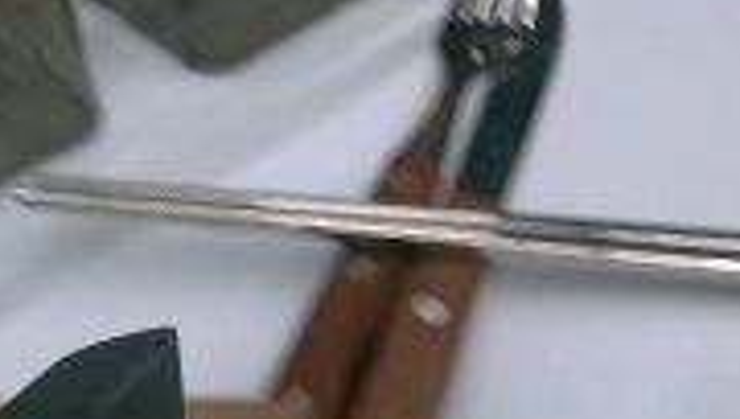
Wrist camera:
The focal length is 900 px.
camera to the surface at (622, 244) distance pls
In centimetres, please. 18.4
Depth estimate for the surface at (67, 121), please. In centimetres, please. 21.3
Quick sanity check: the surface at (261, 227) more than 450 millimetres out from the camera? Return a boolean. False
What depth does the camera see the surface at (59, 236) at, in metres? 0.200
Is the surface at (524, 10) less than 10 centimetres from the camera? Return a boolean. False
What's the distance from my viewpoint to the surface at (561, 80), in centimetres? 24.3
